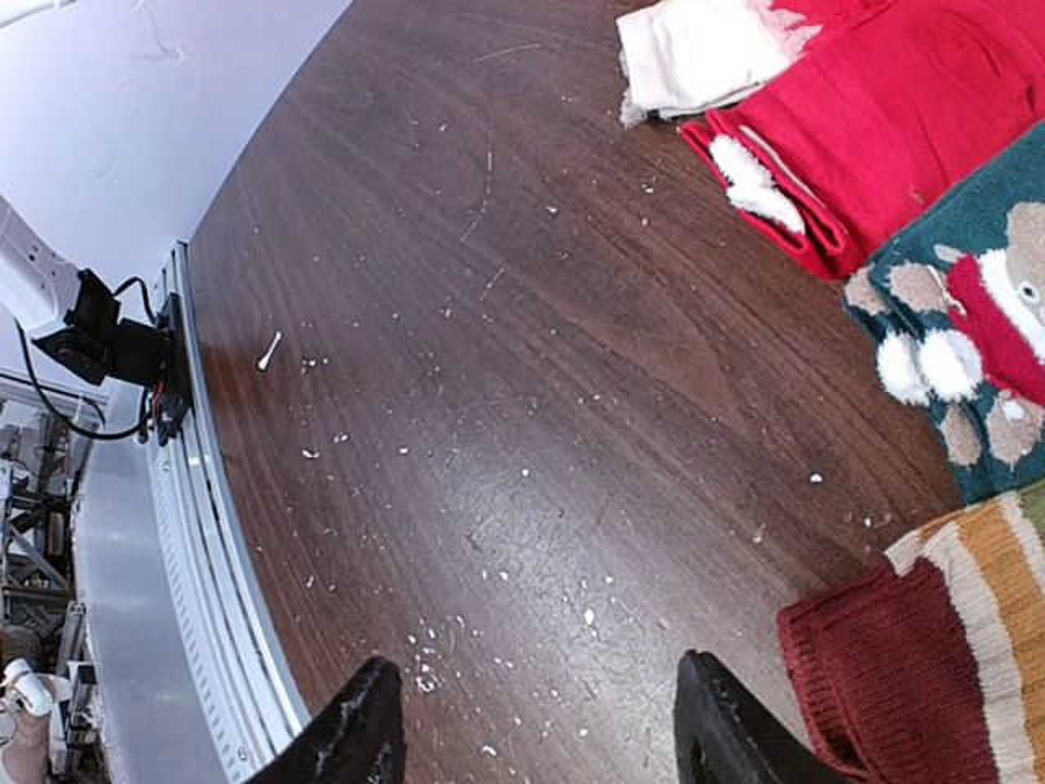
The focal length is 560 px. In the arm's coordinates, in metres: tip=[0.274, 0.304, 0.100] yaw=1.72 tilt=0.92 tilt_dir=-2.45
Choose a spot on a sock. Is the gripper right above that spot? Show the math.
Sock: at (893, 106)
Going straight down, the gripper lands at: (694, 632)
Gap right in the image ≈ 0.104 m
Gap up in the image ≈ 0.160 m
Image right, in the arm's axes = (cos(yaw), sin(yaw)) = (cos(1.72), sin(1.72)) = (-0.149, 0.989)
Image up, in the arm's axes = (-sin(yaw), cos(yaw)) = (-0.989, -0.149)
Move = gap right * image right + gap up * image up = 0.104 * (-0.149, 0.989) + 0.160 * (-0.989, -0.149) = (-0.174, 0.079) m
Goal = tip + move = (0.274, 0.304) + (-0.174, 0.079) = (0.100, 0.383) m
Length of the move = sqrt((-0.174)^2 + 0.079^2) = 0.191 m
Lined up (within 0.02 m)? 0.191 >= 0.02, so no
